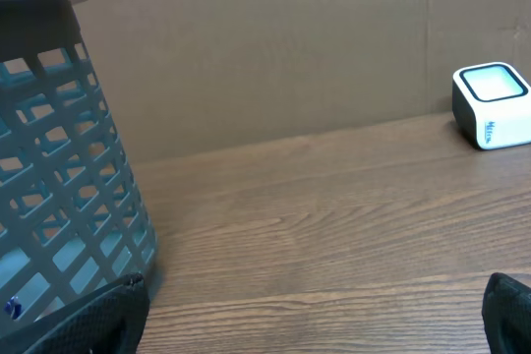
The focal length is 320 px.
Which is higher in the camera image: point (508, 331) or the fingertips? The fingertips
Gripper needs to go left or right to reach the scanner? Right
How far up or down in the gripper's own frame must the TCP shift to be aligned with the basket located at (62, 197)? Down 2.4 cm
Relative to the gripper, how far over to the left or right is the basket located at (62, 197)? Left 15.2 cm
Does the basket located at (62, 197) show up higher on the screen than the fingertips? Yes
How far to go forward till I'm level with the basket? 9.8 cm
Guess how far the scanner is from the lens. 43.1 cm
